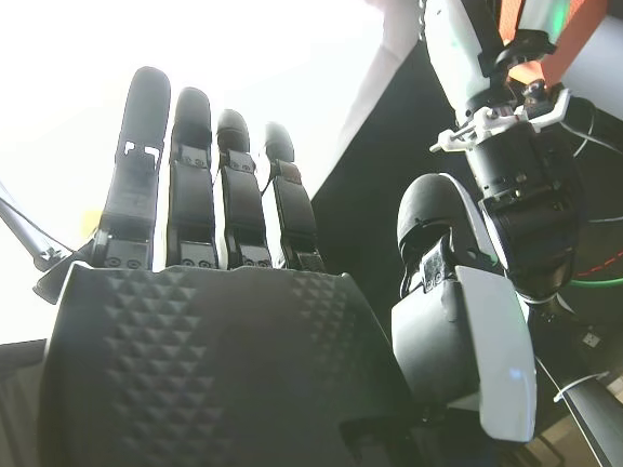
- the surface at (123, 8) depth from viewpoint: 42.6 cm
- the surface at (318, 91) depth from viewpoint: 70.6 cm
- the surface at (15, 130) depth from viewpoint: 43.4 cm
- the surface at (294, 99) depth from viewpoint: 68.0 cm
- the surface at (60, 229) depth from viewpoint: 53.1 cm
- the surface at (7, 74) depth from viewpoint: 40.0 cm
- viewer distance to the surface at (44, 248): 43.9 cm
